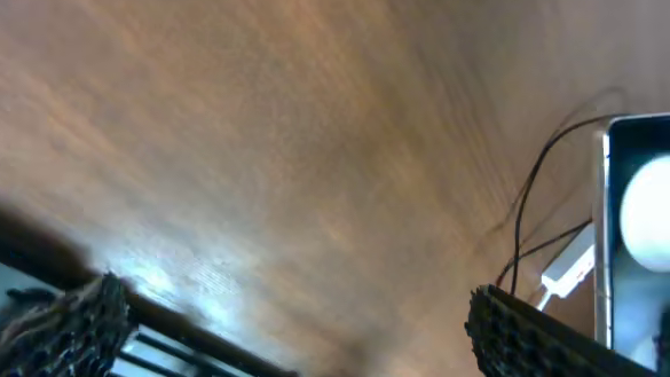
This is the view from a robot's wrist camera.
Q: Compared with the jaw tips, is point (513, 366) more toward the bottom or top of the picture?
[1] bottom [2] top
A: 1
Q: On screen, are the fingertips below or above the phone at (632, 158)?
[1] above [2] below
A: 2
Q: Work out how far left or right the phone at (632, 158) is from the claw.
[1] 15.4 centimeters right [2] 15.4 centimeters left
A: 1
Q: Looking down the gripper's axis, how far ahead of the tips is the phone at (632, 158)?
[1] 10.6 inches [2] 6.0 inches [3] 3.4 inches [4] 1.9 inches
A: 3
